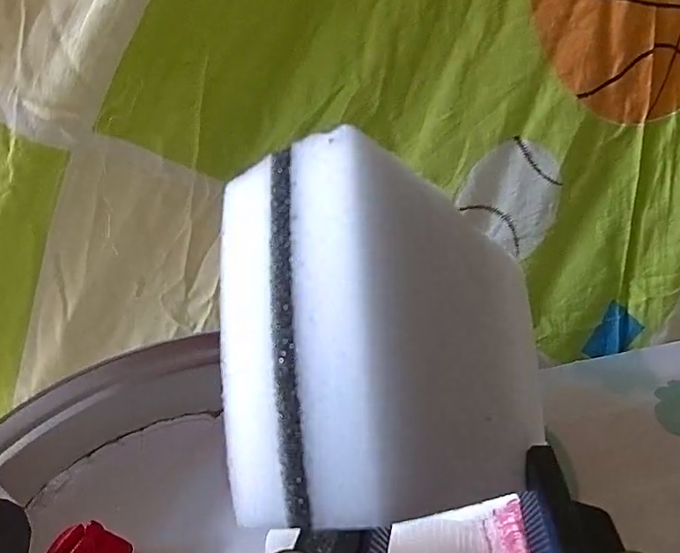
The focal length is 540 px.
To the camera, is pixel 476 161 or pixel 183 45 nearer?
pixel 183 45

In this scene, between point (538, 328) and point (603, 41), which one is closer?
point (603, 41)

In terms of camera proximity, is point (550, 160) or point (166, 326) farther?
point (166, 326)

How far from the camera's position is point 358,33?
24.6 cm

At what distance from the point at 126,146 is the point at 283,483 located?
0.23 meters

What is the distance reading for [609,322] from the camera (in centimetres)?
29.9

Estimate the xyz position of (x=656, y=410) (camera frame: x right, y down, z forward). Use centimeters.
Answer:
(16.4, 6.9, 24.2)

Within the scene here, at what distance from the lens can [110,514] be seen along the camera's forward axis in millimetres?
237

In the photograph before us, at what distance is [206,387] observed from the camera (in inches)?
11.18

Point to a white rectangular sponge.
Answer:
[376, 349]

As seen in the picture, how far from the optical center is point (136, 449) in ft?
0.89

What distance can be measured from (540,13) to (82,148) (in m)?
0.24

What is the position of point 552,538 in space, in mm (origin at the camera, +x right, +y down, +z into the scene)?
(34, 43, 76)

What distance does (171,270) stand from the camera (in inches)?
11.51

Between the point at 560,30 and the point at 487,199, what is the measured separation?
98mm

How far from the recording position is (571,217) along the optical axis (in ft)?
0.90

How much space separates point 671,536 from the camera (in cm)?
16.8
